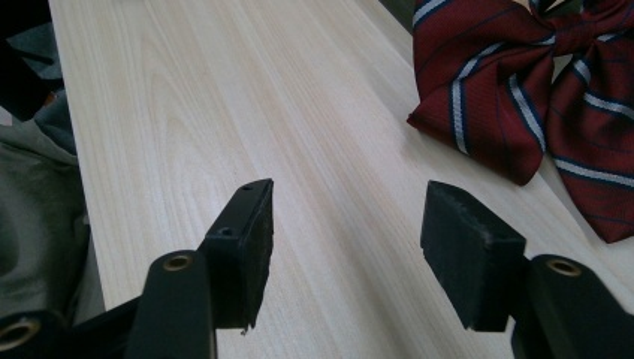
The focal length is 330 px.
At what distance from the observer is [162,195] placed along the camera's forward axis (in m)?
0.195

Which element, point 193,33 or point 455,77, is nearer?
point 455,77

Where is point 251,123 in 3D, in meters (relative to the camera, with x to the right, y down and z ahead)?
(-0.040, -0.034, 0.200)

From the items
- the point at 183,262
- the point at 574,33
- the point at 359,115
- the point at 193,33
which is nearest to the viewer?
the point at 183,262

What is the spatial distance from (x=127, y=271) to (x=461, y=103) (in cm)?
19.6

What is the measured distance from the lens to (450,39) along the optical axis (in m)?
0.148

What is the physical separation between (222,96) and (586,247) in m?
0.212

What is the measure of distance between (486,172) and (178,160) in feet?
0.576

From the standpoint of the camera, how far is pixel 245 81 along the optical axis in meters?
0.213

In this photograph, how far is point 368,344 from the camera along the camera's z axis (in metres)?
0.146

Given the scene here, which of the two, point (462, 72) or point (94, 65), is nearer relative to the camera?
point (462, 72)

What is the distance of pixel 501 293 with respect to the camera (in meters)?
0.071

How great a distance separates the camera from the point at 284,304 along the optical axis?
0.159 m

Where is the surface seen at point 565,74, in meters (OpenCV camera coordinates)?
(0.115, -0.049, 0.149)

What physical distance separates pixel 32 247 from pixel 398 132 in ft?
0.885

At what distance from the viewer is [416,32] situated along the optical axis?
14.8 cm

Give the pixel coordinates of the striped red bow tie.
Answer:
(524, 96)

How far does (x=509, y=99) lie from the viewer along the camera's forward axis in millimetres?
154
